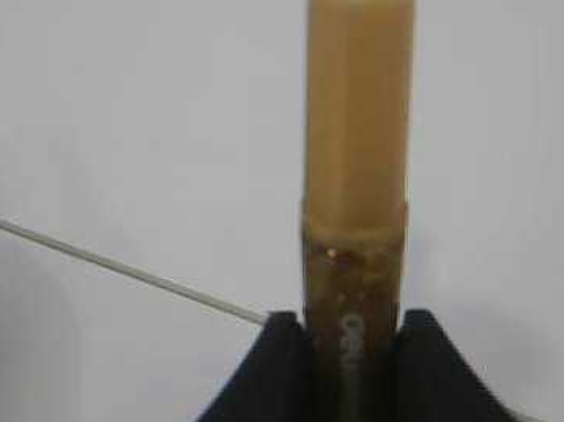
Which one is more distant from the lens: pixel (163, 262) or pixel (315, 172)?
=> Pixel (163, 262)
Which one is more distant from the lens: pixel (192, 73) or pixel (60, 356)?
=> Pixel (192, 73)
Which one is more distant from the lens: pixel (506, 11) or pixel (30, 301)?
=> Pixel (506, 11)
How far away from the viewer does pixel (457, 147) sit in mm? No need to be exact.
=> About 400 millimetres
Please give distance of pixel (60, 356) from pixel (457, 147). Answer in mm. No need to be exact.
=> About 216 millimetres
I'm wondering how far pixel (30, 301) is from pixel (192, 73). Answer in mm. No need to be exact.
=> About 164 millimetres
